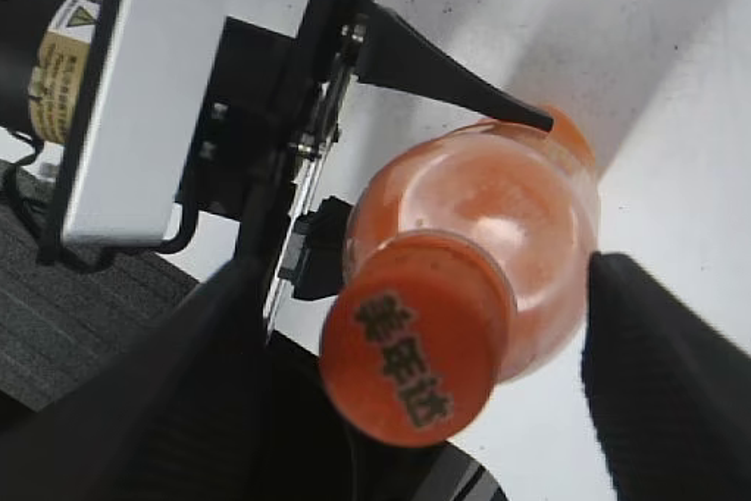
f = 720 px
- Starting from the current fingertip position, how should the arm move in the gripper frame to reach the cap at [413, 344]?
- left by 0.1 inches, down by 0.0 inches, back by 0.3 inches
